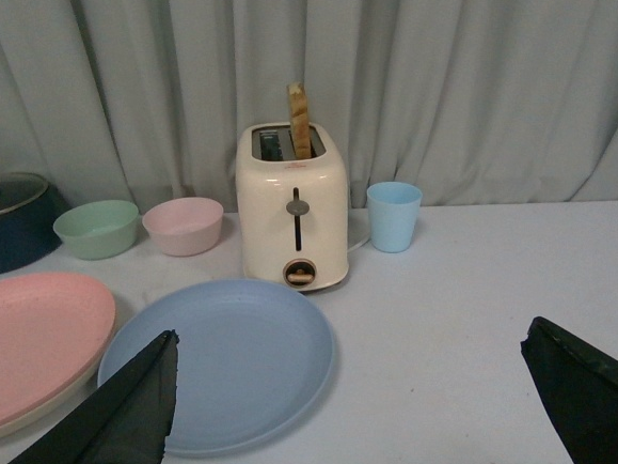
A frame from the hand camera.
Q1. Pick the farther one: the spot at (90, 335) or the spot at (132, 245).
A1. spot at (132, 245)

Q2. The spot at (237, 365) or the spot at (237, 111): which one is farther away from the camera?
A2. spot at (237, 111)

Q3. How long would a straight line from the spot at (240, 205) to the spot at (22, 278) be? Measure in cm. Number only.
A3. 29.8

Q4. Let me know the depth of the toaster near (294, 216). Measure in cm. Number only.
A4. 47.6

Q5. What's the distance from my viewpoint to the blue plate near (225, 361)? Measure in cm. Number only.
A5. 43.4

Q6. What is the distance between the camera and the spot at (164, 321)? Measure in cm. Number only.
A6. 47.6

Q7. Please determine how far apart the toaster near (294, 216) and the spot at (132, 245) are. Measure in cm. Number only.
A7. 30.9

